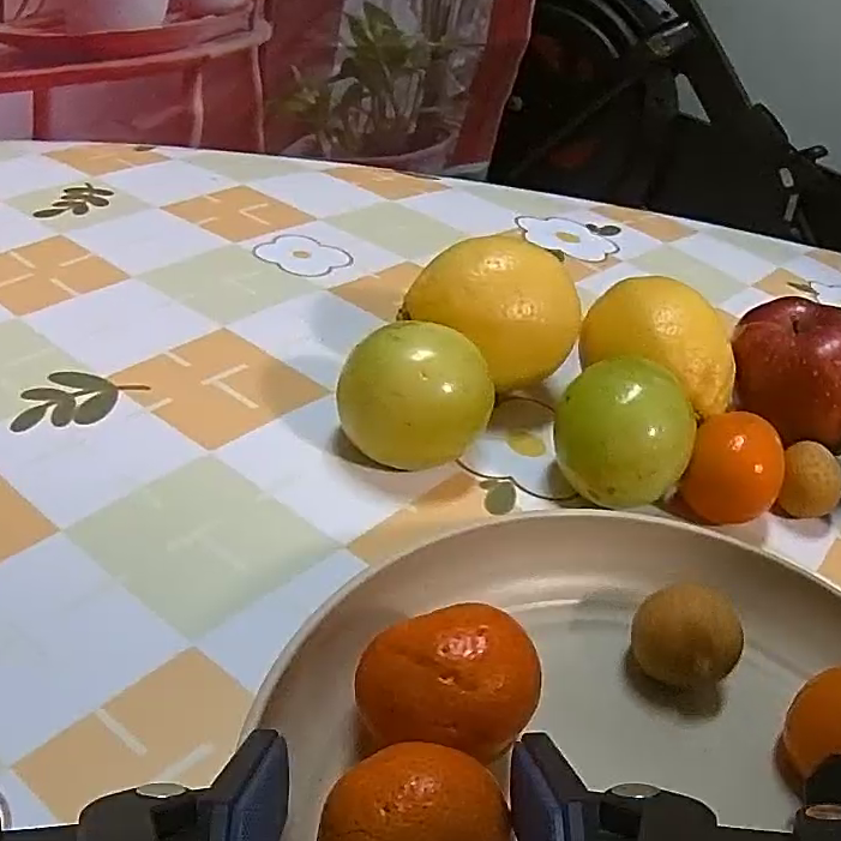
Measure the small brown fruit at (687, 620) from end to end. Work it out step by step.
Physical span ≈ 2.6 cm
Endpoints: (687, 583), (687, 689)
Span in pixels = 689 − 583 = 106 px
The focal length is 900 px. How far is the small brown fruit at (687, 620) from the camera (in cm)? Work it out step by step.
Depth = focal length × physical span ÷ span in pixels = 900 × 2.6 ÷ 106 = 22.1 cm
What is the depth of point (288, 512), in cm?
25.8
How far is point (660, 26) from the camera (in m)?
1.145
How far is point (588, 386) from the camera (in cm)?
26.8
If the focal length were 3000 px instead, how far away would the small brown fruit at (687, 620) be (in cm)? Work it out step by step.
Depth = focal length × physical span ÷ span in pixels = 3000 × 2.6 ÷ 106 = 73.6 cm
